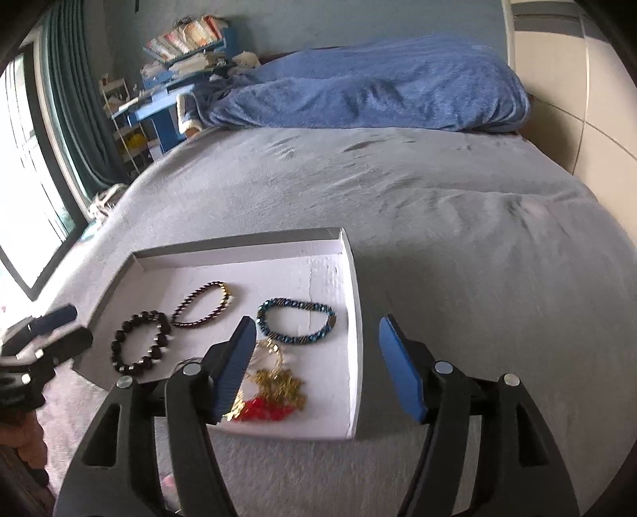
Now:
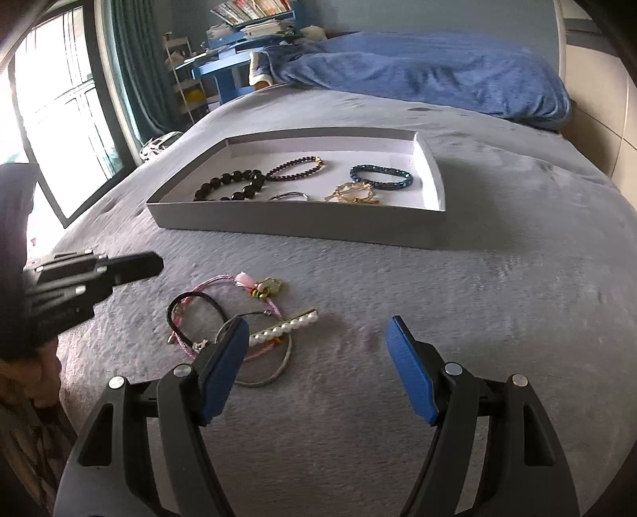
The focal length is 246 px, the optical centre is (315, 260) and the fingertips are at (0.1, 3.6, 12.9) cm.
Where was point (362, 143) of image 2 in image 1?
[277, 250]
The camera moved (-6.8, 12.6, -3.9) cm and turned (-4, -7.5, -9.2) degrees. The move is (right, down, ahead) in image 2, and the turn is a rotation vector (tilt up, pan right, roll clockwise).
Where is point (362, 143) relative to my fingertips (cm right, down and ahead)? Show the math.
Same point in image 1: (277, 250)
Lens distortion: too large to triangulate
Depth by eye ≈ 30.1 cm
Right of the camera ≈ 6.4 cm
Down from the camera ≈ -15.9 cm
From the fingertips = (right, down, depth) - fingertips = (6.4, -15.9, 30.1) - (0.1, 3.6, 12.9) = (6.3, -19.5, 17.2) cm
Between the fingers? no
